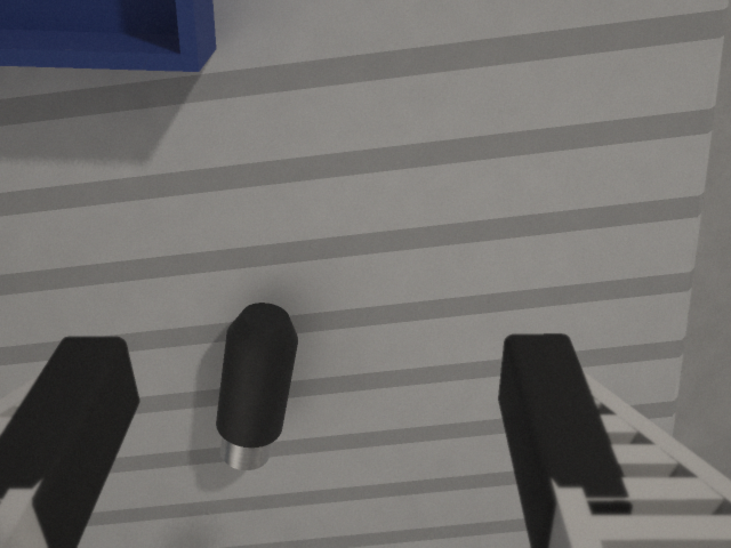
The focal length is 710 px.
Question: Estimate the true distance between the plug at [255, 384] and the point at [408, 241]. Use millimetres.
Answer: 58

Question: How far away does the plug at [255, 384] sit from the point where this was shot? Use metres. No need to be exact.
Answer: 0.20

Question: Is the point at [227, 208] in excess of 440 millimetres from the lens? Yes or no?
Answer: No

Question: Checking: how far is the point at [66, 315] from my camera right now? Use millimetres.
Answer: 207

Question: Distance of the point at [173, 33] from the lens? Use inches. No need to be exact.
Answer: 7

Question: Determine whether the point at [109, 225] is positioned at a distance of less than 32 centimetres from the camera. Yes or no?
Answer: Yes

